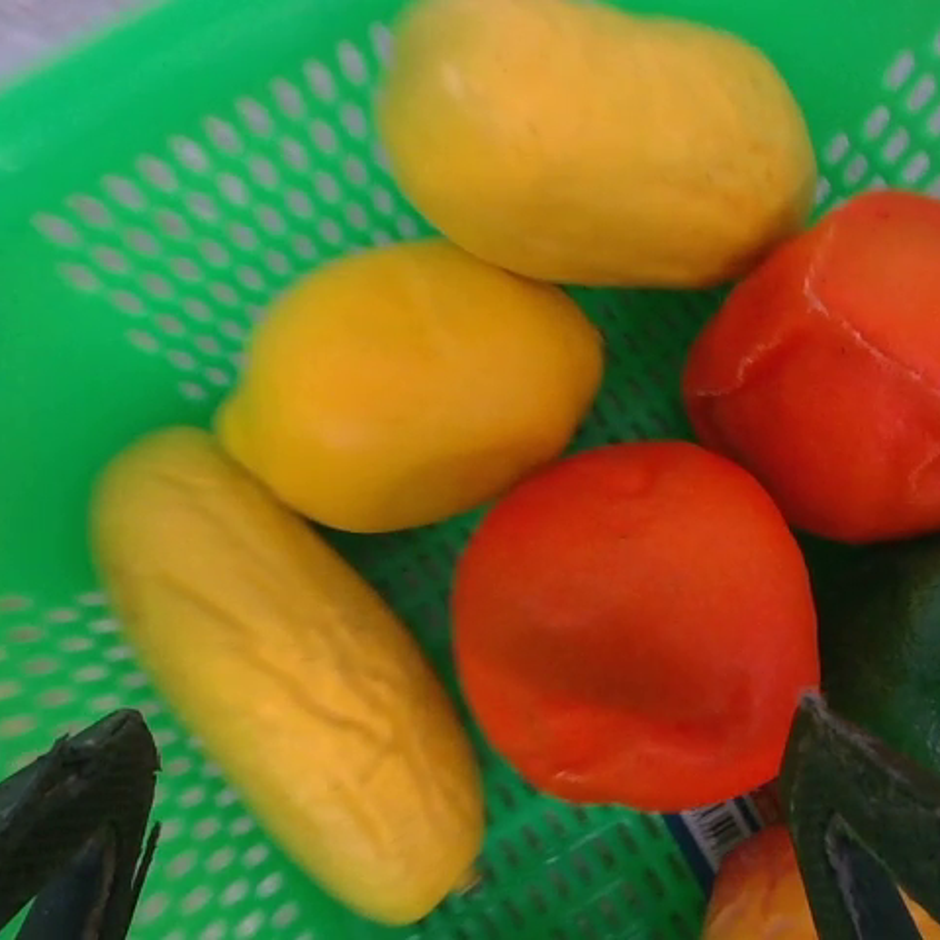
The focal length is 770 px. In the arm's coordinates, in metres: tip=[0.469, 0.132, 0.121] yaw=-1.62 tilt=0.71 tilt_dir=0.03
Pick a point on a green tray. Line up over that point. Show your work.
Green tray: pixel (46, 282)
Spot straight below the gripper: (485, 722)
Gap right in the picture ≈ -0.085 m
Gap up in the picture ≈ 0.084 m
Picture right, in the arm's axes = (cos(yaw), sin(yaw)) = (cos(-1.62), sin(-1.62)) = (-0.049, -0.999)
Picture up, in the arm's axes = (-sin(yaw), cos(yaw)) = (0.999, -0.049)
Move = gap right × picture right + gap up × picture up = -0.085 × (-0.049, -0.999) + 0.084 × (0.999, -0.049) = (0.088, 0.081) m
New position = tip + move = (0.469, 0.132) + (0.088, 0.081) = (0.557, 0.213) m
Length of the move = √(0.088² + 0.081²) = 0.120 m
Lined up already (within 0.02 m)? 0.120 ≥ 0.02, so no
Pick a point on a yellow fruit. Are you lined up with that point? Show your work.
Yellow fruit: pixel (277, 655)
Spot straight below the gripper: (485, 722)
Gap right in the picture ≈ -0.042 m
Gap up in the picture ≈ 0.013 m
Picture right, in the arm's axes = (cos(yaw), sin(yaw)) = (cos(-1.62), sin(-1.62)) = (-0.049, -0.999)
Picture up, in the arm's axes = (-sin(yaw), cos(yaw)) = (0.999, -0.049)
Move = gap right × picture right + gap up × picture up = -0.042 × (-0.049, -0.999) + 0.013 × (0.999, -0.049) = (0.015, 0.041) m
New position = tip + move = (0.469, 0.132) + (0.015, 0.041) = (0.484, 0.173) m
Length of the move = √(0.015² + 0.041²) = 0.044 m
Lined up (within 0.02 m)? 0.044 ≥ 0.02, so no
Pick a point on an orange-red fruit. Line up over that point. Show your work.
Orange-red fruit: pixel (882, 371)
Spot straight below the gripper: (485, 722)
Gap right in the picture ≈ 0.075 m
Gap up in the picture ≈ 0.063 m
Picture right, in the arm's axes = (cos(yaw), sin(yaw)) = (cos(-1.62), sin(-1.62)) = (-0.049, -0.999)
Picture up, in the arm's axes = (-sin(yaw), cos(yaw)) = (0.999, -0.049)
Move = gap right × picture right + gap up × picture up = 0.075 × (-0.049, -0.999) + 0.063 × (0.999, -0.049) = (0.059, -0.078) m
New position = tip + move = (0.469, 0.132) + (0.059, -0.078) = (0.528, 0.054) m
Length of the move = √(0.059² + (-0.078)²) = 0.098 m
Lined up already (within 0.02 m)? 0.098 ≥ 0.02, so no
